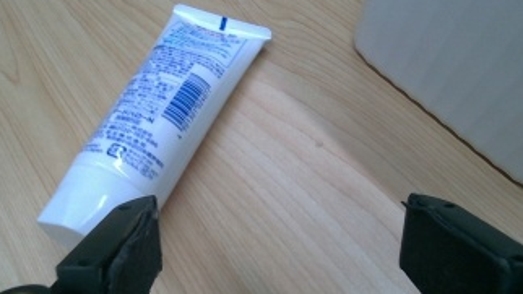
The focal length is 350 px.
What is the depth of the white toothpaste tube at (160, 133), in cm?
15.1
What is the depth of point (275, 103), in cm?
19.6
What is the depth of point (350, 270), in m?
0.157
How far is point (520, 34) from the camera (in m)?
0.134
